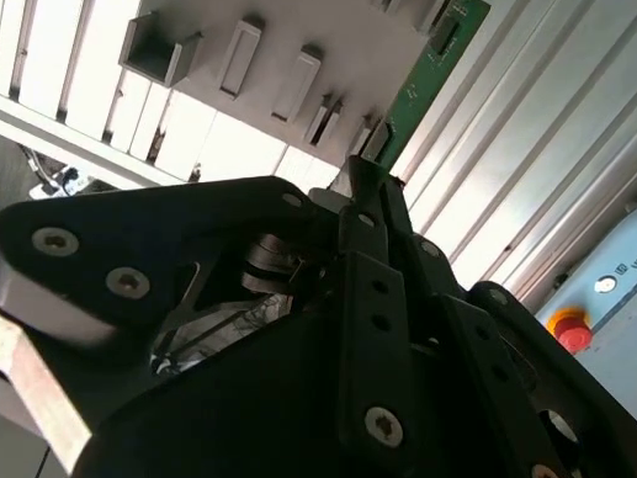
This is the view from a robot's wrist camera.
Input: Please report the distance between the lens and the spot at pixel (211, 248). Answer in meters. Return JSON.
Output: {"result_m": 0.099}
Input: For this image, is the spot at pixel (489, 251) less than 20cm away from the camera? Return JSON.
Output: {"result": false}
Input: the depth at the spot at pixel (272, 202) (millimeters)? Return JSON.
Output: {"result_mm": 112}
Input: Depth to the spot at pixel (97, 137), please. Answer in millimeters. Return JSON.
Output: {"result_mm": 417}
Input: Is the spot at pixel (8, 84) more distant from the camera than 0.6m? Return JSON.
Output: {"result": false}
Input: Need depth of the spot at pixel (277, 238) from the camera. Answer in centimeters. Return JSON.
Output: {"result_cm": 11.0}
